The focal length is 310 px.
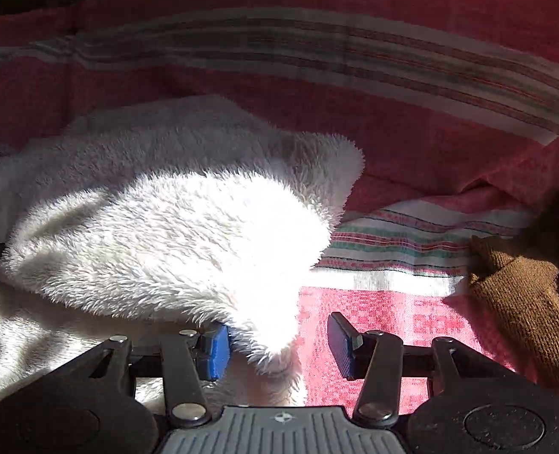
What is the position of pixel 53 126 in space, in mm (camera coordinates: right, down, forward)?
(-332, -153, 357)

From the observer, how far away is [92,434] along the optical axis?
0.135 ft

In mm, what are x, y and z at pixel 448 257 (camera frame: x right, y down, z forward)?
(133, 23, 219)

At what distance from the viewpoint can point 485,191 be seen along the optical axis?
0.22 meters

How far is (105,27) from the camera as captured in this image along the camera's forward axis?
0.38m

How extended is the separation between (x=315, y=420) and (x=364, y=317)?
15.5 centimetres

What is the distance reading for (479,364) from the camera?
6.8 centimetres

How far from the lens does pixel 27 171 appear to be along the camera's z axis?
21.9cm

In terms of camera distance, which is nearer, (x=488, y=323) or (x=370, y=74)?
(x=488, y=323)

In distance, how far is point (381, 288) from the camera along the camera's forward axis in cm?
20.9

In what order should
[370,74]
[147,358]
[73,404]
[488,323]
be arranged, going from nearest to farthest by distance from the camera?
[73,404]
[147,358]
[488,323]
[370,74]

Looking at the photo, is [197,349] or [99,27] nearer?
[197,349]

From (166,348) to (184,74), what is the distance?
34.5 cm

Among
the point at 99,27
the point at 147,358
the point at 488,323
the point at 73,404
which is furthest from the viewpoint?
the point at 99,27

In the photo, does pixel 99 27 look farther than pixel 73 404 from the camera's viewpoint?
Yes

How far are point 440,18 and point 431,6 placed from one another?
0.01 meters

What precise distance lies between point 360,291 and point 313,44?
9.35 inches

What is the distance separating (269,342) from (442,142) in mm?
227

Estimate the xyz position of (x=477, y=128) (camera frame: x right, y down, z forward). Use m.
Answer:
(0.169, -0.087, 0.221)

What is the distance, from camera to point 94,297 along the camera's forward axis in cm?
12.4

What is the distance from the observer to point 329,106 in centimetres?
28.3

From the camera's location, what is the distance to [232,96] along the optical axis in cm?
31.5

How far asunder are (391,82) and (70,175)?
284 mm
